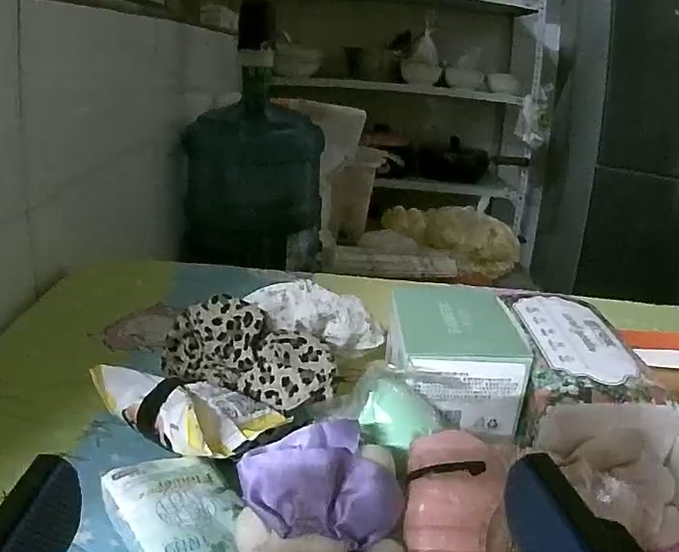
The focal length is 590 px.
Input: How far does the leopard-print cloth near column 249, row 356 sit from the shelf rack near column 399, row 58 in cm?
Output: 192.7
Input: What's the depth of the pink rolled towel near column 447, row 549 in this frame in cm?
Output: 20.4
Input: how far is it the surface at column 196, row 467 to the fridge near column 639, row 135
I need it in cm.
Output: 204.8
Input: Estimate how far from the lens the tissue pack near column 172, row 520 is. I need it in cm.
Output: 21.3
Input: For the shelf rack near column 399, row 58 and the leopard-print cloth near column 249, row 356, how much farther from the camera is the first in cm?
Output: 171.8
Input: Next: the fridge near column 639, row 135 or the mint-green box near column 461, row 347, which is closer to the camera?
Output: mint-green box
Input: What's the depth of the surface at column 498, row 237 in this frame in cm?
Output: 136.8
